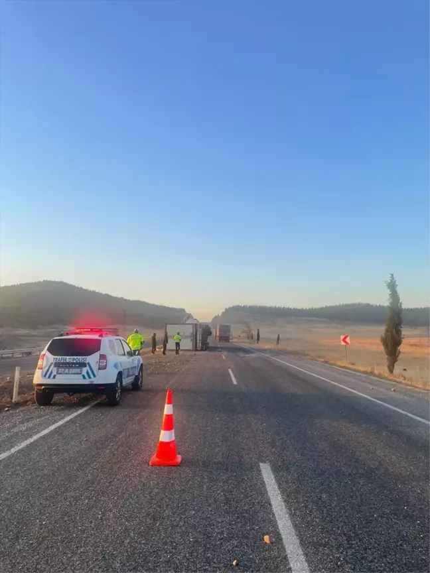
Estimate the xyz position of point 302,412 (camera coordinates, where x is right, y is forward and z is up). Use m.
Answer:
(2.01, 10.23, -2.90)

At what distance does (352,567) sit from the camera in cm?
347

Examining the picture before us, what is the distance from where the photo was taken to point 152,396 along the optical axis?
12.6 metres

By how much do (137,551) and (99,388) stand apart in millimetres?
7059

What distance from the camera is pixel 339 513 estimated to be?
448 centimetres

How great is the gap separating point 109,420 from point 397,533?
621 cm

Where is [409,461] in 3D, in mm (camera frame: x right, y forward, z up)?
(2828, 6441, -2539)

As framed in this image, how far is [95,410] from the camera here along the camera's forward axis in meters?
10.2

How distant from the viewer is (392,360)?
29.7 meters

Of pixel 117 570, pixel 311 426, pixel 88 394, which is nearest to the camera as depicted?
pixel 117 570

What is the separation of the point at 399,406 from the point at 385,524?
8102 mm

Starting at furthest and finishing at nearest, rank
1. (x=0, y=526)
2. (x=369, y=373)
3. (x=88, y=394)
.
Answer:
1. (x=369, y=373)
2. (x=88, y=394)
3. (x=0, y=526)

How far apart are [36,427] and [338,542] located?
631 cm

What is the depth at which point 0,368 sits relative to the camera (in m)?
24.5

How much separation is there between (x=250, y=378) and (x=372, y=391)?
4.91m

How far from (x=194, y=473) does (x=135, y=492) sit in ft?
3.01

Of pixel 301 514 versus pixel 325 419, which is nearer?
pixel 301 514

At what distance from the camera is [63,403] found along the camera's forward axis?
447 inches

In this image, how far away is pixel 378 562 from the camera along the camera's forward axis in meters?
3.56

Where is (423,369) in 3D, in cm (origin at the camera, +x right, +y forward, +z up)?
(1755, 3731, -700)

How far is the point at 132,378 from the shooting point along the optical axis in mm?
13109

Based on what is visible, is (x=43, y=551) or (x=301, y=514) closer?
(x=43, y=551)
